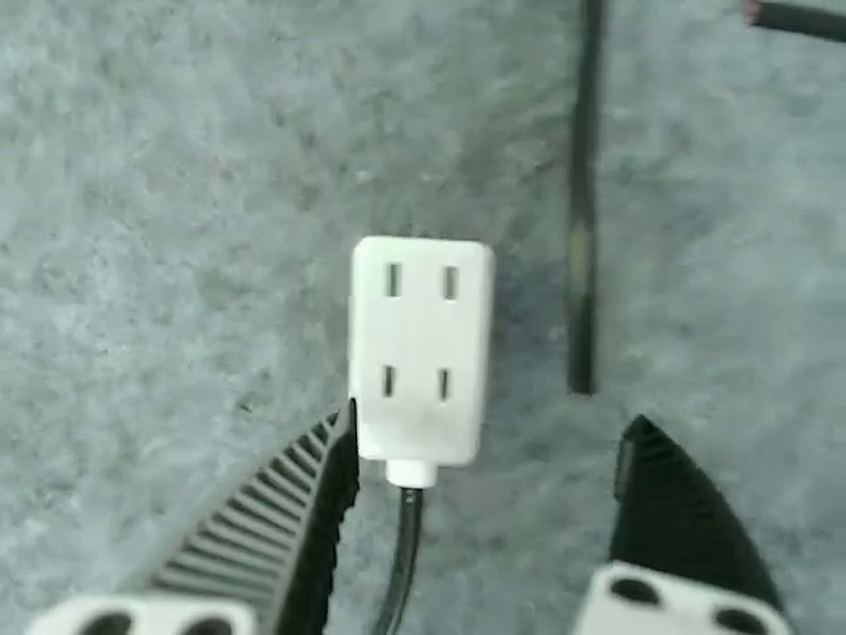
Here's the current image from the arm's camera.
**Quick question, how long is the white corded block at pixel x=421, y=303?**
Looks like 5.1 cm.

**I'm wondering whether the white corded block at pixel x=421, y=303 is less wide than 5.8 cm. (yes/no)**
yes

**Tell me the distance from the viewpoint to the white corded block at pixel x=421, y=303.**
Roughly 11.9 cm.

